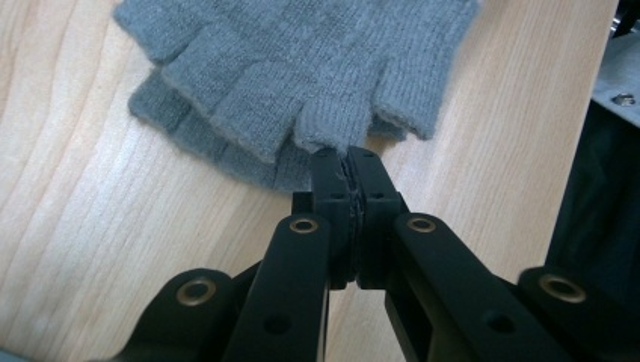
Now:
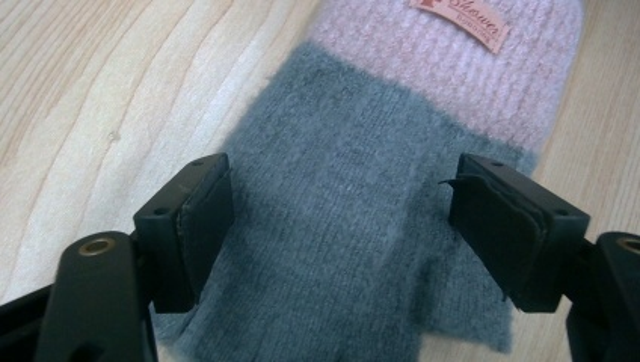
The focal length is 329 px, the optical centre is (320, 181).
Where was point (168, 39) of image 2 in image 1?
out of view
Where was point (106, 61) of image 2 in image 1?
out of view
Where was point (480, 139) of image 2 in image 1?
out of view
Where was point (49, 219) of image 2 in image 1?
[71, 65]
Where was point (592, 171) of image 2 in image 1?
[498, 26]
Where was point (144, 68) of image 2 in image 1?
out of view
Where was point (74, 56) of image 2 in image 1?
out of view
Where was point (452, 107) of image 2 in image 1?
out of view
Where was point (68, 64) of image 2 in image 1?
out of view
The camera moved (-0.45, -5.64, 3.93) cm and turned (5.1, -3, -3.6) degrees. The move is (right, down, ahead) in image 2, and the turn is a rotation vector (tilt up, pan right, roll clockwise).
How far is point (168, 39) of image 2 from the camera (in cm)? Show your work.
Match in image 1: out of view, so can't triangulate
Depth by eye ≈ 13.0 cm
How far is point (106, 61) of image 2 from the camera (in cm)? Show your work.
Match in image 1: out of view, so can't triangulate
Depth by eye ≈ 12.5 cm
